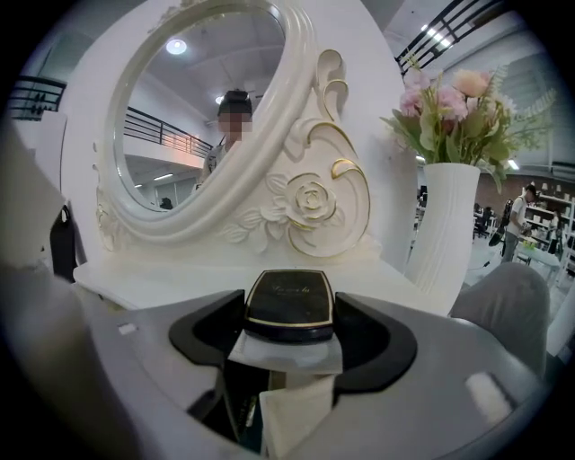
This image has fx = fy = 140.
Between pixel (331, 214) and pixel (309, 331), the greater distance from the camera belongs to pixel (331, 214).
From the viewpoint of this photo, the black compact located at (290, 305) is 9.9cm away.
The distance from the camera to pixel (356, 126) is 18.0cm.
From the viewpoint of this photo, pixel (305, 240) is 17.7cm away.
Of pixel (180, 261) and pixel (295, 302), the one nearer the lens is pixel (295, 302).
